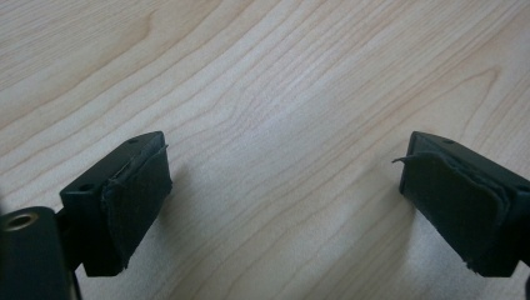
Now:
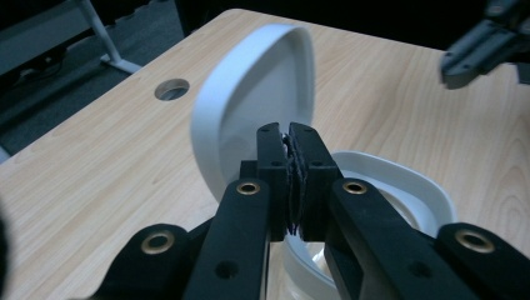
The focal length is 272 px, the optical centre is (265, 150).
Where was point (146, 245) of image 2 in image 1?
on the gripper
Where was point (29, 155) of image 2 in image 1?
out of view
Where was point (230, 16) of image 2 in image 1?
out of view
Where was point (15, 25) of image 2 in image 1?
out of view
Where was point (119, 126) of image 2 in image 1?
out of view
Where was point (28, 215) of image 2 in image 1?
out of view
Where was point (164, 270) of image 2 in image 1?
on the gripper
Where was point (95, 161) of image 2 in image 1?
out of view
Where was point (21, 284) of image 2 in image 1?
out of view
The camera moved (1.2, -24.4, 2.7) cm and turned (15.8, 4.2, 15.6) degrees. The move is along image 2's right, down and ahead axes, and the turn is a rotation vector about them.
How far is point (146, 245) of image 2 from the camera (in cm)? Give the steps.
Match in image 1: it moves with the camera, so can't triangulate
Depth ≈ 5.8 cm
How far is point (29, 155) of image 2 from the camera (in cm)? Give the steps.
Match in image 1: out of view, so can't triangulate
Depth ≈ 32.5 cm
